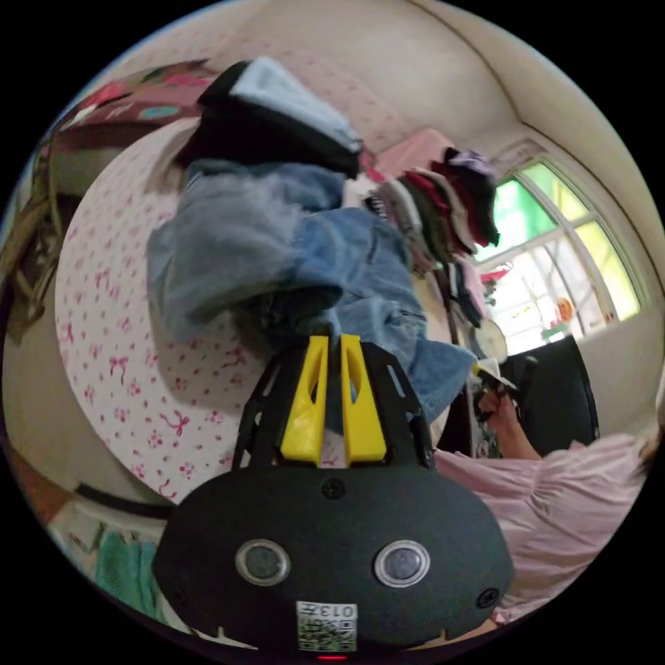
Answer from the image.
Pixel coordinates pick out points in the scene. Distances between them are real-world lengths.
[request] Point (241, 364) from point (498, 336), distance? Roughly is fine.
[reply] ~1.58 m
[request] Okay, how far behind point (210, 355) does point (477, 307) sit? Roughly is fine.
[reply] ~0.70 m
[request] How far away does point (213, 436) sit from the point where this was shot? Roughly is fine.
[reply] ~0.19 m
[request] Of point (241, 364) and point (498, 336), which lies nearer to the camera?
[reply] point (241, 364)
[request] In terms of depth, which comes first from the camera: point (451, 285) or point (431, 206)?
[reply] point (431, 206)
